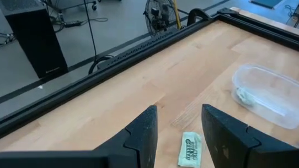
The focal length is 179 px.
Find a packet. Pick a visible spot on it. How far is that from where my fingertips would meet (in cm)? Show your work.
Where the fingertips would meet: pixel (178, 110), depth ≈ 11.0 cm
Packet: pixel (191, 150), depth ≈ 27.5 cm
Ahead = object depth - fingertip depth = 27.5 - 11.0 = 16.5 cm
Right of the fingertips ≈ 3.5 cm
Down from the fingertips ≈ 9.0 cm
Straight-line distance = √(ahead² + right² + down²) = √(16.5² + 3.5² + 9.0²) = 19.1 cm
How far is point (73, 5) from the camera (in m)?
2.41
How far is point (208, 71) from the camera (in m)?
0.42
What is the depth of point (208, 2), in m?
3.22
